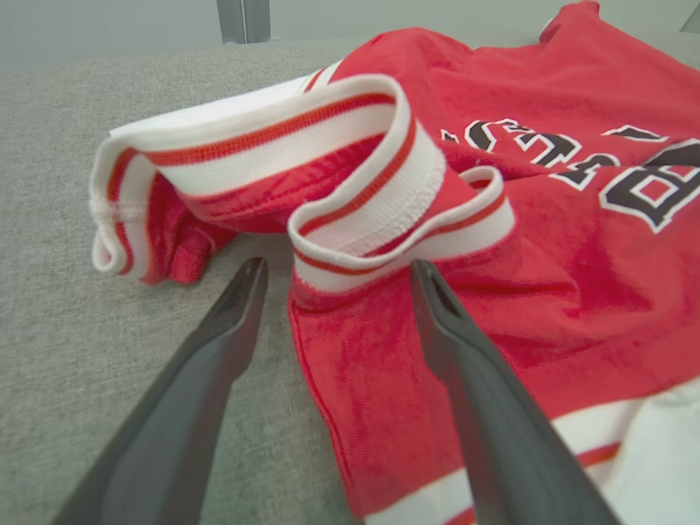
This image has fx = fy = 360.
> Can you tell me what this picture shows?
A robot gripper's two dark fingers reach toward a crumpled red garment with white-and-red striped trim and black-and-white lettering, lying on a grey fabric surface.
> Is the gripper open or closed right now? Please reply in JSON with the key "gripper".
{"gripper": "open"}
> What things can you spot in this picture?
Red and white garment, grey fabric surface, two gripper fingers
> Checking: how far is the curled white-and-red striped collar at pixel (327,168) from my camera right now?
Roughly 8.2 centimeters.
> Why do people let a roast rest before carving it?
So it stays juicier
